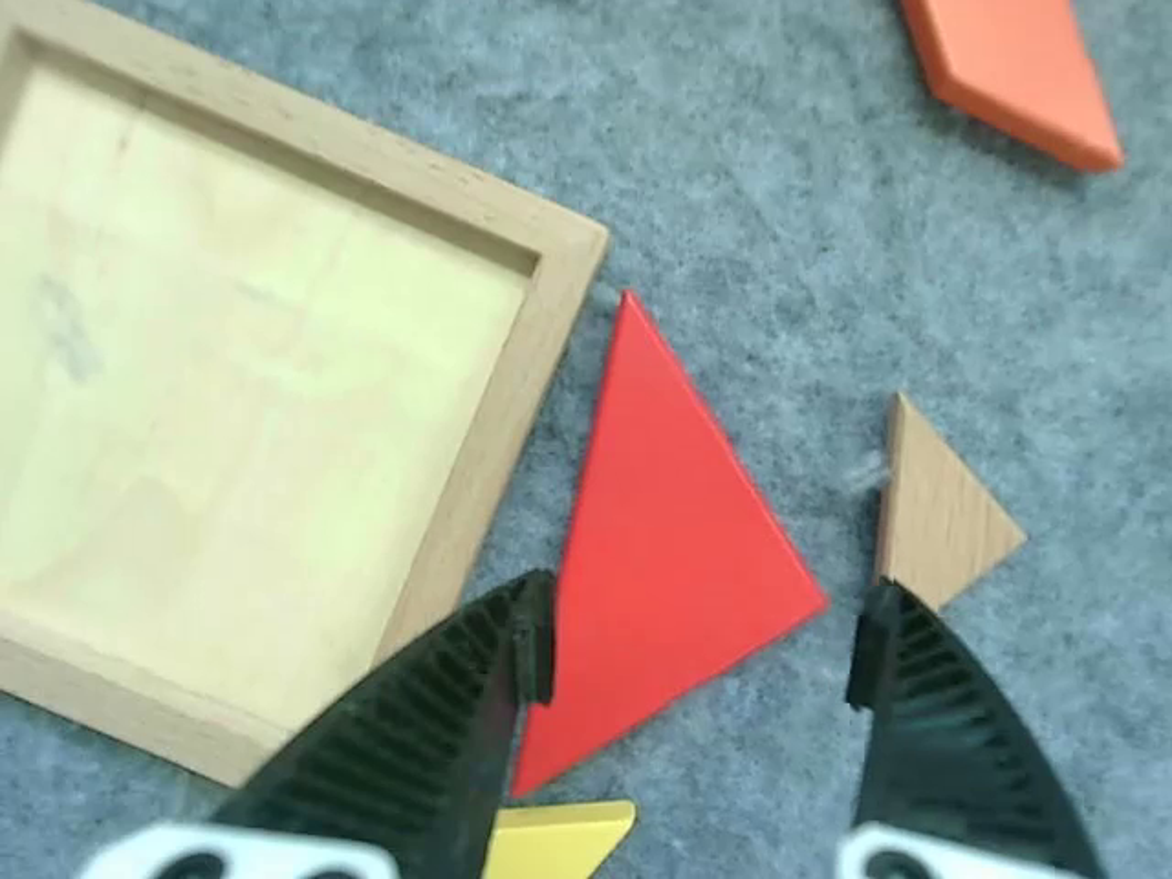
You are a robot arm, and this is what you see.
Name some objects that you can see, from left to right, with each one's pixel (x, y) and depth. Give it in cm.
- wooden tray: [277, 363]; 15.5 cm
- wooden triangle block: [555, 841]; 15.1 cm
- red triangle block: [676, 568]; 15.2 cm
- wooden triangle block: [940, 528]; 15.0 cm
- orange block: [1024, 68]; 14.6 cm

